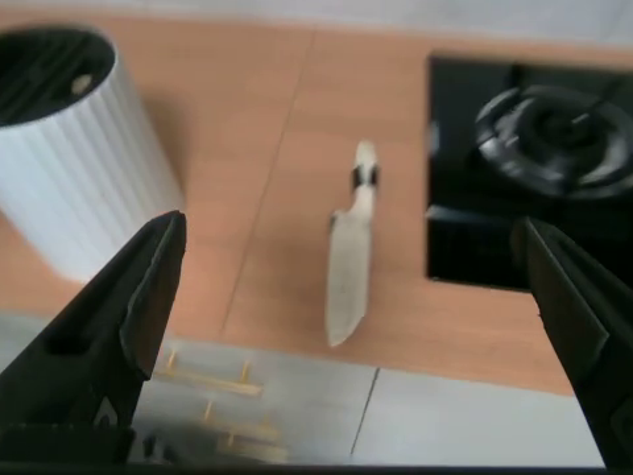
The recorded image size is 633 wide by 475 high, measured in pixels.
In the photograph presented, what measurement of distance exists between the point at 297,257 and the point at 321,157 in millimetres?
151

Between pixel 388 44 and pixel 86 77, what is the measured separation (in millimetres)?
496

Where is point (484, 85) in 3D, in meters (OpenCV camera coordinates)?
(0.246, -0.223, 0.624)

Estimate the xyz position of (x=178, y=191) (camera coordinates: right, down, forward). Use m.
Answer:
(-0.154, -0.051, 0.482)

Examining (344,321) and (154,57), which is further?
(154,57)

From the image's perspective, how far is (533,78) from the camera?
24.93 inches

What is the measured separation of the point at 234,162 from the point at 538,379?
41.6cm

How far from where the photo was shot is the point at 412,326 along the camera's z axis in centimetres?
43.3

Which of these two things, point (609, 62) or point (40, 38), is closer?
point (40, 38)

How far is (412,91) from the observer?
62.4 cm

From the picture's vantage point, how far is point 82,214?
0.379m

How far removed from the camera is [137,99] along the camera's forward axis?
374mm

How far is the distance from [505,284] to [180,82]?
526mm

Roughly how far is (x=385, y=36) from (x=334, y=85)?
0.156 meters

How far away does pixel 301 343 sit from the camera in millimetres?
425

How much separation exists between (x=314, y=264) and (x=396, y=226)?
0.106 m

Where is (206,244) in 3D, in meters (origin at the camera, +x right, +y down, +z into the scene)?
(-0.123, 0.008, 0.482)

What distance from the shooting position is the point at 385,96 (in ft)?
2.024

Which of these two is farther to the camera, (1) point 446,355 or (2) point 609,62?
(2) point 609,62

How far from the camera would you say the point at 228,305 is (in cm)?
44.2

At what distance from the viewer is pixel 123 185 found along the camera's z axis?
0.382 m
